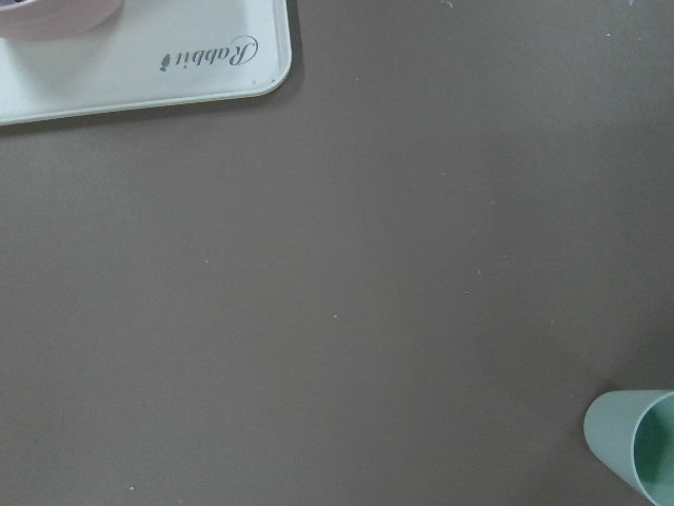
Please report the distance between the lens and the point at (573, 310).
394mm
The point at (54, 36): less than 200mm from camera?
No
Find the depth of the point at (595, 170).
414mm
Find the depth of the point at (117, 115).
425mm
